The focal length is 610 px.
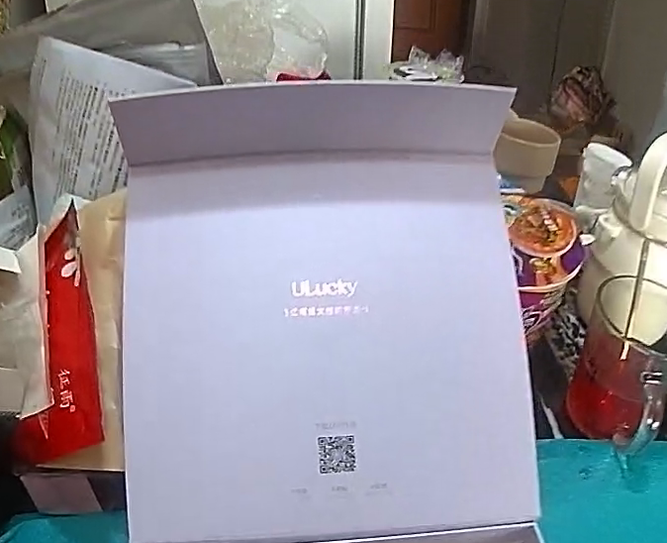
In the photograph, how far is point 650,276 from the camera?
1.491 ft

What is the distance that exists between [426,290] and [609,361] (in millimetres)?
155

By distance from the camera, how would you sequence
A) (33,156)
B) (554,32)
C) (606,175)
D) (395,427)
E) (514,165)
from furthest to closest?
1. (554,32)
2. (514,165)
3. (606,175)
4. (33,156)
5. (395,427)

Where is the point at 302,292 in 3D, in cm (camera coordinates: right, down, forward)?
(-1.7, 1.1, 32.8)

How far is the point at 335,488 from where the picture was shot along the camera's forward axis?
294 mm

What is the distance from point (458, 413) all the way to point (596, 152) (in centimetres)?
36.4

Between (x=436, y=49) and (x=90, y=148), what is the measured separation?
3737 millimetres

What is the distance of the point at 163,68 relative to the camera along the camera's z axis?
43.4cm

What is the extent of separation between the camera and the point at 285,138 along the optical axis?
0.35 metres

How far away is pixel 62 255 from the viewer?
1.127 feet

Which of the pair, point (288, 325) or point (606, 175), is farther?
point (606, 175)

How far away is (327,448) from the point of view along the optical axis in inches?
11.82

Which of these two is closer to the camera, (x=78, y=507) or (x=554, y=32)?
(x=78, y=507)

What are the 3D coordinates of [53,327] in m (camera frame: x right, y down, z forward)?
(-0.161, 0.026, 0.324)

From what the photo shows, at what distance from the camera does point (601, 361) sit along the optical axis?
39.1 cm

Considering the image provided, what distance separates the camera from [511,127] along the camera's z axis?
0.74 meters

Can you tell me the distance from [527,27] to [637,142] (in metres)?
1.38

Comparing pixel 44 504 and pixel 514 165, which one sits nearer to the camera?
pixel 44 504

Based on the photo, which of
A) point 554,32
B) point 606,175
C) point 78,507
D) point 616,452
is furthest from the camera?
point 554,32

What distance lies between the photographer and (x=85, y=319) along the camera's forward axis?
1.043ft

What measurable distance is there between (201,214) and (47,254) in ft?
0.34

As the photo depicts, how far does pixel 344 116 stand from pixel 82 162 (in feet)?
0.68

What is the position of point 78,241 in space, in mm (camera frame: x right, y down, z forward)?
(-152, -24, 345)
